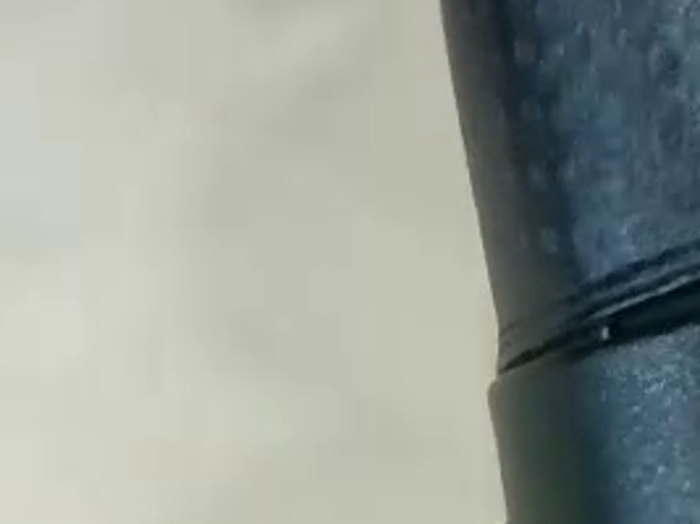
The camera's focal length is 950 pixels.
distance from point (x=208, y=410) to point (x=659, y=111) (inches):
11
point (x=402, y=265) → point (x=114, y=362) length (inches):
4
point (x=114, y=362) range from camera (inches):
13
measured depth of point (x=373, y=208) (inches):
12
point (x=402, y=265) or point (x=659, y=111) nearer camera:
point (x=659, y=111)
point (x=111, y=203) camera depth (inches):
12
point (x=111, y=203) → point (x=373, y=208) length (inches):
3
